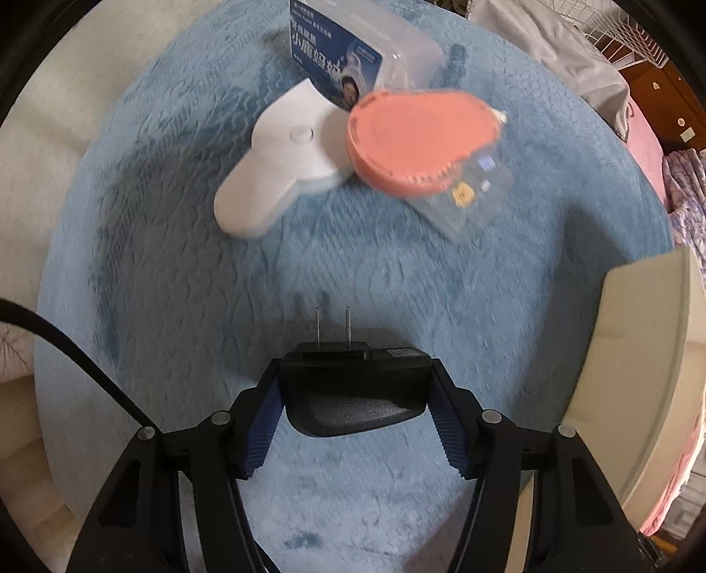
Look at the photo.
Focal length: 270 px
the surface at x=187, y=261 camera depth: 4.6 inches.
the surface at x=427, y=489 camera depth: 5.0 inches.
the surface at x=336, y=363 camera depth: 3.9 inches.
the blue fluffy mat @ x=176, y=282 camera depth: 4.6 inches.
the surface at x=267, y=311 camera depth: 4.8 inches.
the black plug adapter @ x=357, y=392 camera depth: 3.9 inches.
